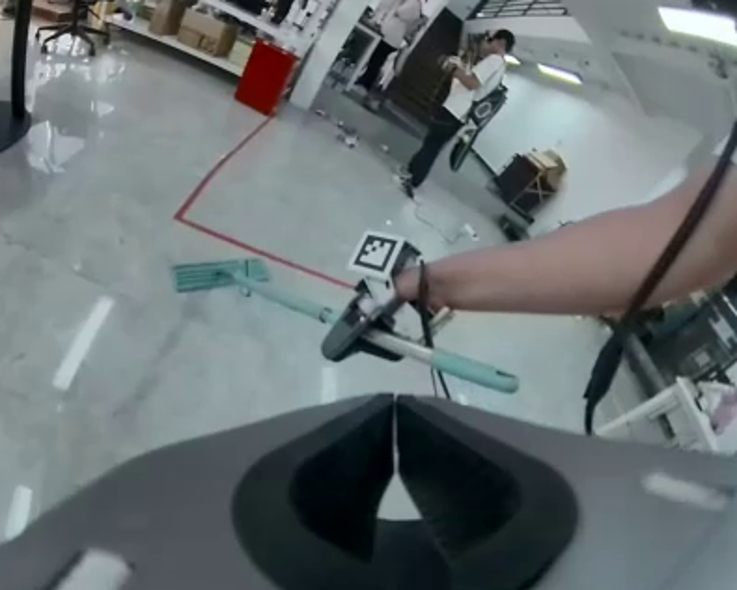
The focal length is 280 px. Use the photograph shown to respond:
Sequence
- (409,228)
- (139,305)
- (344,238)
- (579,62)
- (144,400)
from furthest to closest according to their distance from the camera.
(579,62) → (409,228) → (344,238) → (139,305) → (144,400)

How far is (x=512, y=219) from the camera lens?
352.4 centimetres

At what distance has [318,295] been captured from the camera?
1128 millimetres

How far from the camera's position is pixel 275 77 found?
1627mm

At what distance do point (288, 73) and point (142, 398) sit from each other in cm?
208.3

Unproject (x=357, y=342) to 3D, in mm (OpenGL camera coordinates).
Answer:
(-16, -66, -387)

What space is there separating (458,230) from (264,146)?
1735mm

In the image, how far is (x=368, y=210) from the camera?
1.79 m

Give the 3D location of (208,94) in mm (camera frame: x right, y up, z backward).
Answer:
(-1164, 1384, -1571)

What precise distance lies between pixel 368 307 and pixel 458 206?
2864 millimetres

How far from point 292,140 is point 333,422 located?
2114 mm

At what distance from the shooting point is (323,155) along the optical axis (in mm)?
1915

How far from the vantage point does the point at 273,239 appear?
1168 millimetres

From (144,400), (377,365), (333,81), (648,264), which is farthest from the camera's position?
(333,81)

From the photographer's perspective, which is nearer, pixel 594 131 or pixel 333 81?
pixel 333 81

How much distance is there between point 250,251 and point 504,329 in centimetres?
160.4

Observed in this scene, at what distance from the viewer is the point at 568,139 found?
326.5 cm

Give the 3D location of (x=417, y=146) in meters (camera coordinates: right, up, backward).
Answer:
(0.518, 1.619, -2.787)

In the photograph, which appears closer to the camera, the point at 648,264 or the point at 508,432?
the point at 508,432

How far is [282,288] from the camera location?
41.32 inches

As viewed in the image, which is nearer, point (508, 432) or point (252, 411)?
point (508, 432)

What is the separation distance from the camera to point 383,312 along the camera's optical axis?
0.36 meters

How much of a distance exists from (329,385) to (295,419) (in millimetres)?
882
